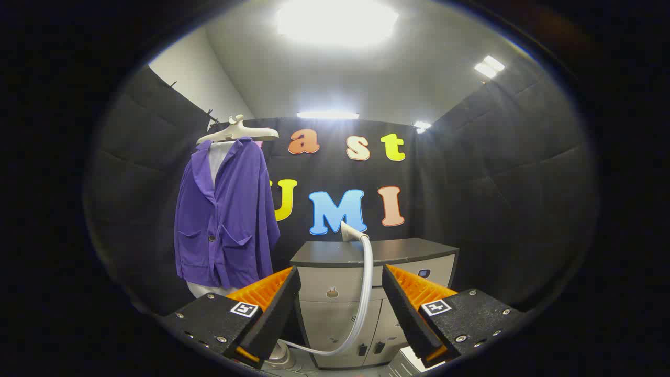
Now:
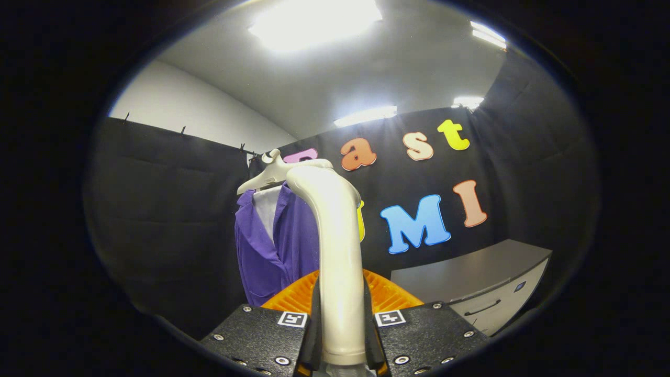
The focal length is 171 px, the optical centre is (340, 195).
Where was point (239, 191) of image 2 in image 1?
[199, 141]
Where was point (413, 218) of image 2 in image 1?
[336, 205]
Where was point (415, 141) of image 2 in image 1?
[357, 143]
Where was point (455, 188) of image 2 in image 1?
[380, 190]
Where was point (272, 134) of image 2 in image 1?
[237, 108]
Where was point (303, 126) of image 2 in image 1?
[269, 108]
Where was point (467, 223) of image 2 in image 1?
[384, 222]
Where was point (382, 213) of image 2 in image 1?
[310, 196]
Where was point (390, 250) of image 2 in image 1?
[311, 230]
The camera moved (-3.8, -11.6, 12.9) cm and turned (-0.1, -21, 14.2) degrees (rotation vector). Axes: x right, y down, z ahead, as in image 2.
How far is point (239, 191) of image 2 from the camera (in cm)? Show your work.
Same point in image 1: (199, 141)
Lens distortion: too large to triangulate
Depth by eye ≈ 56.0 cm
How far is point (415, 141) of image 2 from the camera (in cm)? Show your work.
Same point in image 1: (357, 143)
Lens distortion: too large to triangulate
Depth by eye ≈ 100.1 cm
